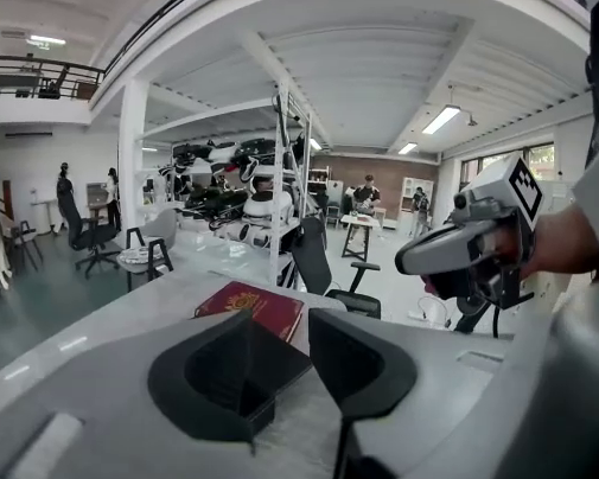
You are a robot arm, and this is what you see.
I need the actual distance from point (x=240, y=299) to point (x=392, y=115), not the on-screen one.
~404 centimeters.
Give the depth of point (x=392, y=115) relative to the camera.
~287 centimeters.
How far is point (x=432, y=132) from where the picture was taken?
~247 centimeters.
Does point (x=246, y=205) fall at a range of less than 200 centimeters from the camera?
Yes.
